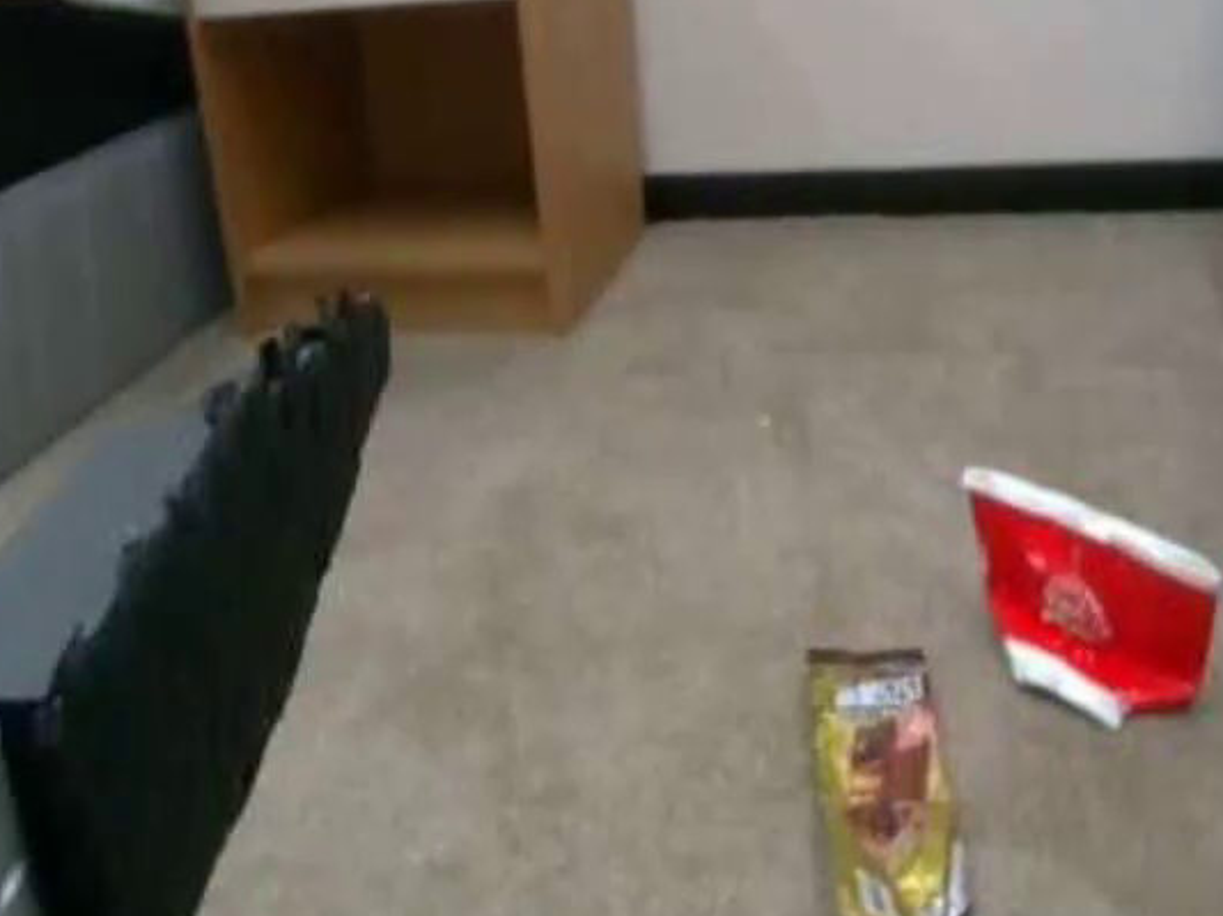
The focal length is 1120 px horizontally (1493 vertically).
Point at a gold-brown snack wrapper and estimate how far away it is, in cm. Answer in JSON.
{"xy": [873, 712], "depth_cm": 69.1}
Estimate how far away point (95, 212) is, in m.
1.139
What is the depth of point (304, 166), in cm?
136.4
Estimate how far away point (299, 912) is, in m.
0.609
